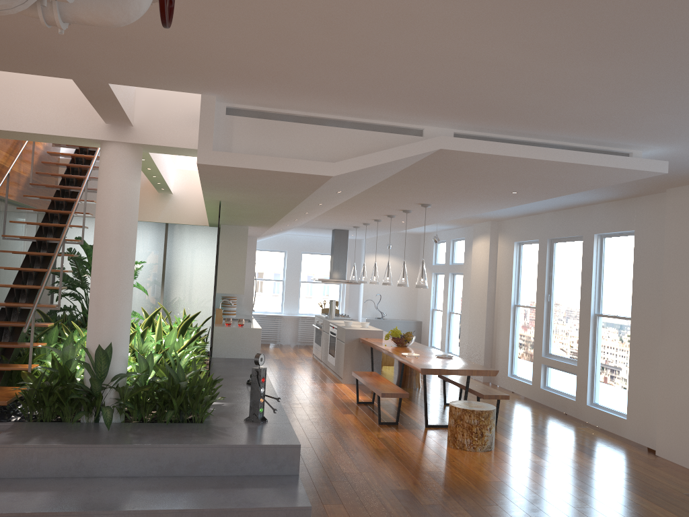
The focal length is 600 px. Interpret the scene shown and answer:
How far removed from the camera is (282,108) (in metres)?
3.97

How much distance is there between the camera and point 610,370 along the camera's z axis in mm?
7117

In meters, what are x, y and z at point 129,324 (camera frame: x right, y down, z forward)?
(-1.75, 0.54, 4.85)

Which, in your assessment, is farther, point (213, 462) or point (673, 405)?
point (673, 405)

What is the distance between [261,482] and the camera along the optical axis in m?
4.15

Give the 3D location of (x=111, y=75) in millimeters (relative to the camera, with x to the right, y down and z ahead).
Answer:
(-1367, -1071, 3499)

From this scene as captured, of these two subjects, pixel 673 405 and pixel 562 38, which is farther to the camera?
pixel 673 405

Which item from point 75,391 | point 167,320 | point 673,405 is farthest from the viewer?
point 167,320

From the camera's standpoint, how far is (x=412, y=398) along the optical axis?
826cm

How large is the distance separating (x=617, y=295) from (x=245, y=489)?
5161 millimetres

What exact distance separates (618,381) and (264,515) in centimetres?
494

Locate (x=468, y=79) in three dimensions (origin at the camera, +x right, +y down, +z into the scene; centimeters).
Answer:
(67, -96, 320)

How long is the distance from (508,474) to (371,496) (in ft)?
4.57

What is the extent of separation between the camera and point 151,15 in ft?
8.62

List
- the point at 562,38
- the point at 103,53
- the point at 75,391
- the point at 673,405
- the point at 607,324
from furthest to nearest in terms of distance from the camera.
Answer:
the point at 607,324
the point at 673,405
the point at 75,391
the point at 103,53
the point at 562,38

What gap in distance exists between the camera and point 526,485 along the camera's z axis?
16.0ft

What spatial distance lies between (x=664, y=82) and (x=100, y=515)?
12.9 ft

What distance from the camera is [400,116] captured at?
157 inches

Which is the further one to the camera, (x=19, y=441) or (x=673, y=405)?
(x=673, y=405)

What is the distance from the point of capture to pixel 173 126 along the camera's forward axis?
481 cm

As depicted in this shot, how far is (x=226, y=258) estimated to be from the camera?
28.0 ft

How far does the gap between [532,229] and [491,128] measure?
16.8 feet

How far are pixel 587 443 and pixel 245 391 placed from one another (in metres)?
3.64
